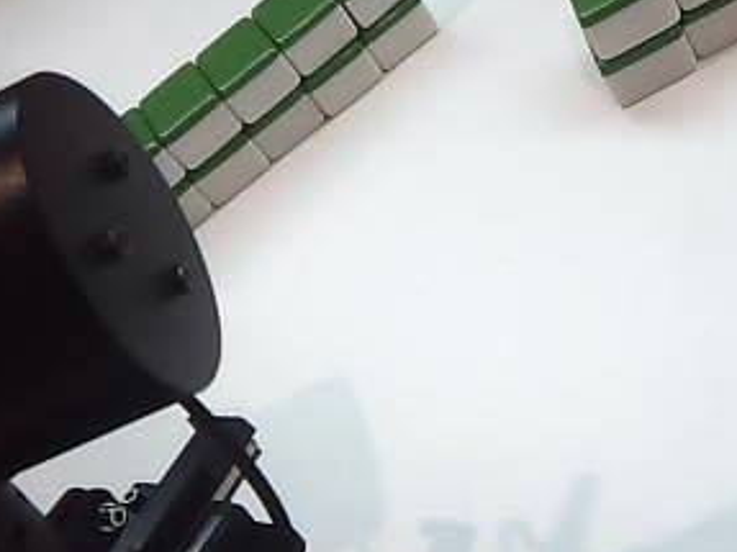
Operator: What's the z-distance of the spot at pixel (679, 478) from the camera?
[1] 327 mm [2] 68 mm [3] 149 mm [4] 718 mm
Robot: [1] 327 mm
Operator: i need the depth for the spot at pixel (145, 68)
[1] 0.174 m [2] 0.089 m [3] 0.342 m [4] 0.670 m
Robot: [4] 0.670 m
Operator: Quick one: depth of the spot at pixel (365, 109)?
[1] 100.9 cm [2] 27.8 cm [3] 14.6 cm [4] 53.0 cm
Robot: [4] 53.0 cm
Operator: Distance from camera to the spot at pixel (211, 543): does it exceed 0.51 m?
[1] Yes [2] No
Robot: [2] No
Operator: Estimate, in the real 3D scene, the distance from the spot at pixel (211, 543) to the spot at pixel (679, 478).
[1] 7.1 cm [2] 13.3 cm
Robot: [2] 13.3 cm
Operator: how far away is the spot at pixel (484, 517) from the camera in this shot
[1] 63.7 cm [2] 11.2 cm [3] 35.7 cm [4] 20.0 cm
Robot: [3] 35.7 cm
